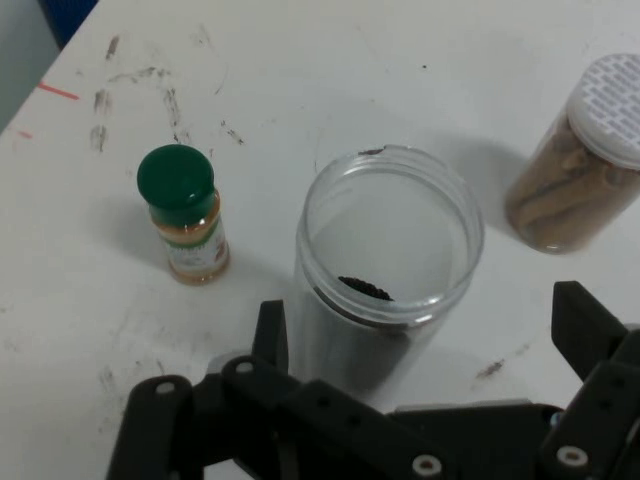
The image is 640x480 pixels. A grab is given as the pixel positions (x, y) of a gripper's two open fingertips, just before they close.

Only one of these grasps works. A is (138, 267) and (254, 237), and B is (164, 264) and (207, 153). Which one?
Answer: B

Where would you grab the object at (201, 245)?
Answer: [[126, 220], [238, 191]]

